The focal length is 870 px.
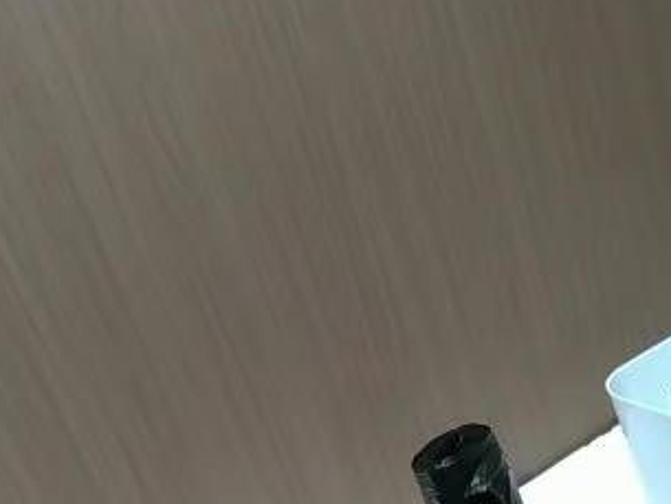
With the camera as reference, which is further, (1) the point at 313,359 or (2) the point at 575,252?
(2) the point at 575,252

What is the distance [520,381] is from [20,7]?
433 mm

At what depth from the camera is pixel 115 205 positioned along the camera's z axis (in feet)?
1.719

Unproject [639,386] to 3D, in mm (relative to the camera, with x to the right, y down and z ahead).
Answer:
(192, 85, 542)

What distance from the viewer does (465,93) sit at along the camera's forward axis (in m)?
0.623

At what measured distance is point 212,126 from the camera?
0.546 meters

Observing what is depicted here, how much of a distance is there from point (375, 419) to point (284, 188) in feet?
0.578

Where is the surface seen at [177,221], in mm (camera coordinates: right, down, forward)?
(-98, -19, 541)

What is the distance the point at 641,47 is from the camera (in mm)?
690

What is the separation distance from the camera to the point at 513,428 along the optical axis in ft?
2.182

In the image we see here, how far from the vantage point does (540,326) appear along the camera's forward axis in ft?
2.195

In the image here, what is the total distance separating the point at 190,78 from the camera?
53.9 cm

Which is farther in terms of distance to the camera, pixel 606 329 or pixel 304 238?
pixel 606 329

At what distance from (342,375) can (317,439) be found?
1.85 inches

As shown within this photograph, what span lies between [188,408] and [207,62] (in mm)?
217

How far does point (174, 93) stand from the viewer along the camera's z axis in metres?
0.535

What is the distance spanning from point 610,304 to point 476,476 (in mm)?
347

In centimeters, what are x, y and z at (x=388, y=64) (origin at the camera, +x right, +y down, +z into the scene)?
(3.6, -12.6, 59.5)

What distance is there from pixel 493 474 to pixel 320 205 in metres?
0.242

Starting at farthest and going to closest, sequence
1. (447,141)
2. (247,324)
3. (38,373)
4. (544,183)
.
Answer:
(544,183) → (447,141) → (247,324) → (38,373)

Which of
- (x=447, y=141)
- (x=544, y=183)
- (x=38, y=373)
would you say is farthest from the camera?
(x=544, y=183)

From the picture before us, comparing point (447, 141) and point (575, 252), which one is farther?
point (575, 252)

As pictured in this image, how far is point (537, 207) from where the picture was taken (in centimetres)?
65.9
